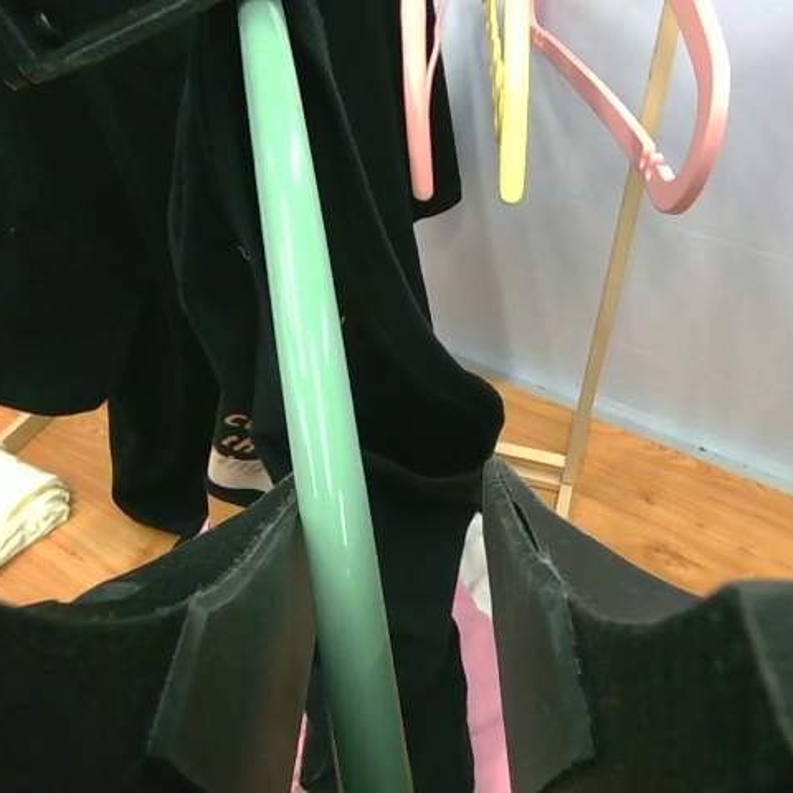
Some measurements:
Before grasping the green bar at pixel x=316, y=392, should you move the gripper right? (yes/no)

No.

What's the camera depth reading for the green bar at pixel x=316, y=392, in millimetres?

128 millimeters.

